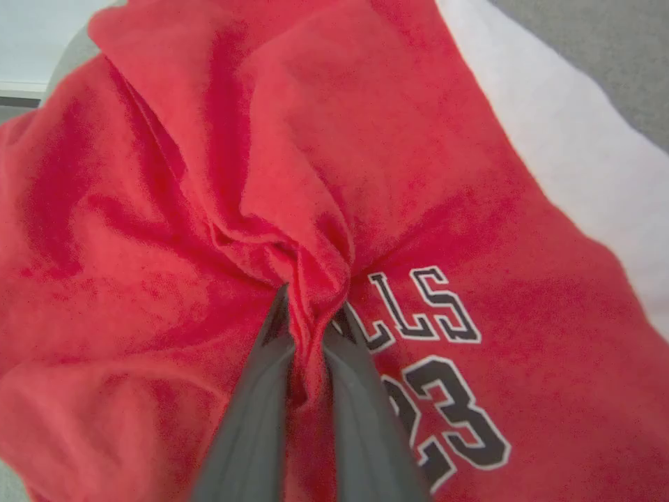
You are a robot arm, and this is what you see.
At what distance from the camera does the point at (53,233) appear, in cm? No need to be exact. The depth is 11 cm.
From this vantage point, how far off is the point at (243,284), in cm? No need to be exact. The point at (243,284) sits about 11 cm away.
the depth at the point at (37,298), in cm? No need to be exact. I'd say 11 cm.
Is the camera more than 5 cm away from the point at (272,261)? yes
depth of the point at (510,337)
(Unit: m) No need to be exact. Depth: 0.10 m.
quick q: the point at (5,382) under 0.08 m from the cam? no
